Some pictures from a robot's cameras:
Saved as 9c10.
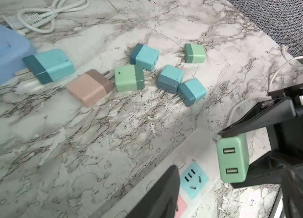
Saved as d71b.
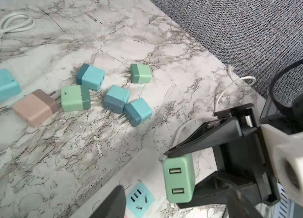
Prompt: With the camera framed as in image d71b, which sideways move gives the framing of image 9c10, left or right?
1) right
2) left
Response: 2) left

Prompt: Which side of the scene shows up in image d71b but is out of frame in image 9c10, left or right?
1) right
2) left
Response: 1) right

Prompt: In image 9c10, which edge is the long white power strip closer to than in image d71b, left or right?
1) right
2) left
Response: 1) right

